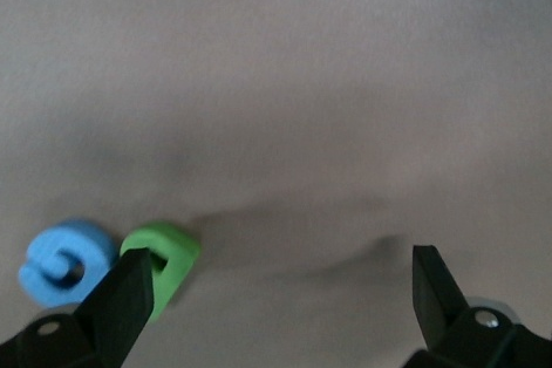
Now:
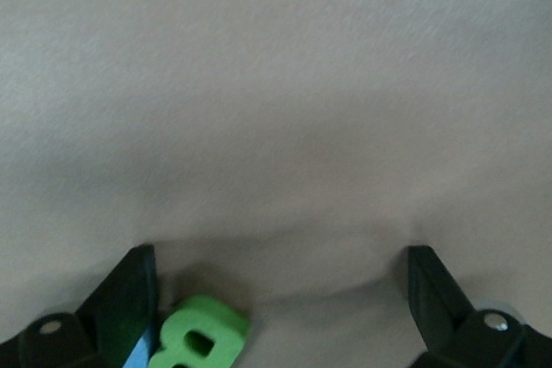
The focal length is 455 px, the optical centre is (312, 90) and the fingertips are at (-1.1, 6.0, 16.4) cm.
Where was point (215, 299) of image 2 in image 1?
[171, 225]
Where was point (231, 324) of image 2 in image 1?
[182, 245]
